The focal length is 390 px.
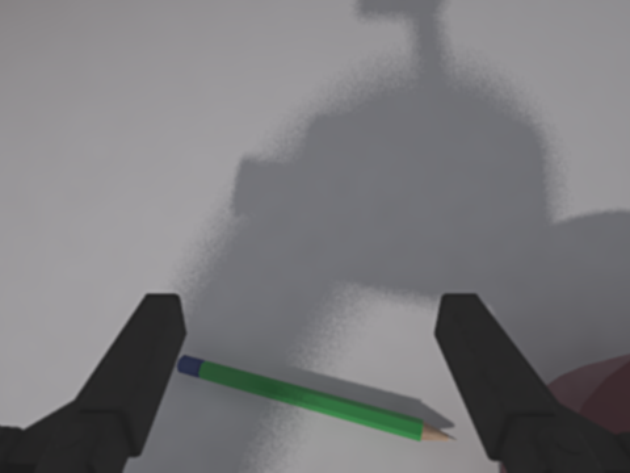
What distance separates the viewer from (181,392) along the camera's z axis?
0.169 metres

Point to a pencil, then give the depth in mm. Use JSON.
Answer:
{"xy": [313, 400], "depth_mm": 153}

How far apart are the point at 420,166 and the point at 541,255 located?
67 millimetres

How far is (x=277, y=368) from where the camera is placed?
167 millimetres

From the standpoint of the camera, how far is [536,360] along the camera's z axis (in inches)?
6.11

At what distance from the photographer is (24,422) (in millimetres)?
173

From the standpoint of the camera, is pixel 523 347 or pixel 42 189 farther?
pixel 42 189

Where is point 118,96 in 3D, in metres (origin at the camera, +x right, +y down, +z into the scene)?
(-0.133, -0.094, 0.256)

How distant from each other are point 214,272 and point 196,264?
1.1cm

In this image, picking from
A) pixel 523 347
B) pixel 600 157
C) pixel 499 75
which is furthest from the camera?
pixel 499 75

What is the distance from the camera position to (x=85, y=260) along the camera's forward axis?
8.06 inches

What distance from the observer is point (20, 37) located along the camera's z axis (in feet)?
1.000

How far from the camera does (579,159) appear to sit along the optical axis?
7.38 inches

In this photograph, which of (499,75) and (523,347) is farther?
(499,75)

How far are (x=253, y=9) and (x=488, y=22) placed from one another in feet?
0.498

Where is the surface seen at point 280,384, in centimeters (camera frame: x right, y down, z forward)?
(-1.5, 6.0, 15.8)

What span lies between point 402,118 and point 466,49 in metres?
0.059

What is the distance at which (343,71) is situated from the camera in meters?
0.233
